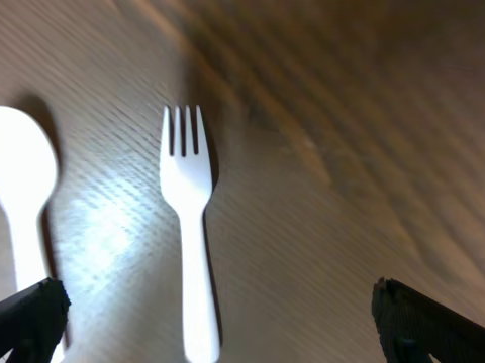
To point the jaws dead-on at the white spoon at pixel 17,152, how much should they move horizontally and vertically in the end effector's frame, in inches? 4.0 inches left and 0.5 inches up
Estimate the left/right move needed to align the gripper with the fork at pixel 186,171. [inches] 0.6 inches left
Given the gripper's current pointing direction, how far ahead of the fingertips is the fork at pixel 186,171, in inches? roughly 3.3 inches
